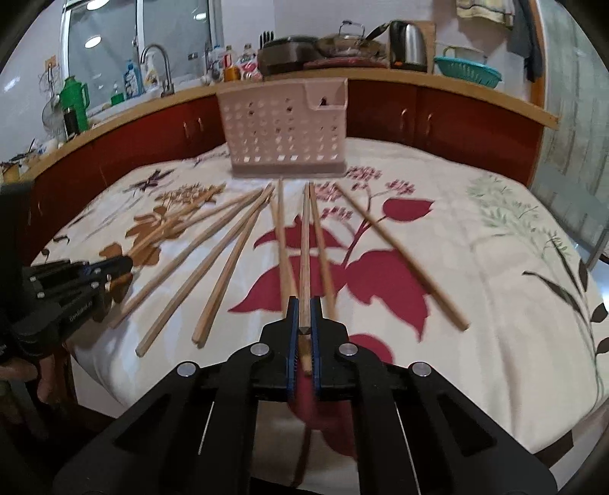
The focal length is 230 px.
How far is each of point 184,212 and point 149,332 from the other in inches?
7.47

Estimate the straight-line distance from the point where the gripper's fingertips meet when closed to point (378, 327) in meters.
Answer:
0.06

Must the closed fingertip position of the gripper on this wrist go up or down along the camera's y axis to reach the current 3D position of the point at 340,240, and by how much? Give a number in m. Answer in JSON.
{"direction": "up", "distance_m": 0.041}

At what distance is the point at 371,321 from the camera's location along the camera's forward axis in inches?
6.09

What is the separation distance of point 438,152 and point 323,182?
47.4cm

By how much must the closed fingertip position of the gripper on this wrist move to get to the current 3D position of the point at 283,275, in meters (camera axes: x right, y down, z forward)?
(-0.018, -0.013, 0.057)

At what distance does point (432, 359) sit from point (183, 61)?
72.53 inches

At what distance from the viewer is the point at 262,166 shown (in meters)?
0.34

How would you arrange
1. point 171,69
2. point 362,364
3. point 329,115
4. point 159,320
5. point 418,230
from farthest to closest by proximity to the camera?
1. point 171,69
2. point 329,115
3. point 418,230
4. point 159,320
5. point 362,364

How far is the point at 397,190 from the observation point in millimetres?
297

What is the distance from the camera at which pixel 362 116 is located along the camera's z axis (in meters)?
0.68

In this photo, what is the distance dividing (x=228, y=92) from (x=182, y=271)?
9.83 inches

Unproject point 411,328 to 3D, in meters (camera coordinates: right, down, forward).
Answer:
(0.075, 0.058, 0.146)

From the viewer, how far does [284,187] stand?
31.9 centimetres

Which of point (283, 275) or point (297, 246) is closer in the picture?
point (283, 275)

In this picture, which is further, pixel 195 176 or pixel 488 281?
pixel 195 176

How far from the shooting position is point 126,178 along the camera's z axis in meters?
0.49

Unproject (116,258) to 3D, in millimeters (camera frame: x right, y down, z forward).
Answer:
(-181, 13, 172)

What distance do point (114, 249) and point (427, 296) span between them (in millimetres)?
362

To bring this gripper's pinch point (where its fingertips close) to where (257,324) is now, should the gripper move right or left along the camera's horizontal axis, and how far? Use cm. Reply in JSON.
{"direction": "left", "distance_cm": 3.5}

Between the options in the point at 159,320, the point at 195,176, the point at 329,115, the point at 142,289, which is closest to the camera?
the point at 159,320

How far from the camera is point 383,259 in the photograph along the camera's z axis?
0.20 metres

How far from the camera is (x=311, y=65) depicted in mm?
802

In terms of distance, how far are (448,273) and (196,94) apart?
983mm

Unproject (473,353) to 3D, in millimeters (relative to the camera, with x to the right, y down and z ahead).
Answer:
(119, 76, 121)

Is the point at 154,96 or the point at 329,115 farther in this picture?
the point at 154,96

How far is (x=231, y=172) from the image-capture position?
38.6 centimetres
